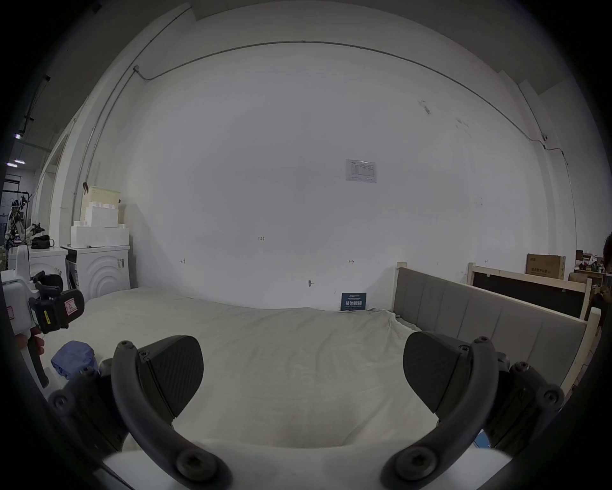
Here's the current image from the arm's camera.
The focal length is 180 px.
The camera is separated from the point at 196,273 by 1183 millimeters.
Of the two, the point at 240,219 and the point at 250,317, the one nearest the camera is the point at 250,317.
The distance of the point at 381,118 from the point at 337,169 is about 643 millimeters.
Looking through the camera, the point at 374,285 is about 1185 millimeters away.
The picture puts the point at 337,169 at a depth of 1171 millimeters.
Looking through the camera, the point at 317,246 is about 1182 millimeters away.
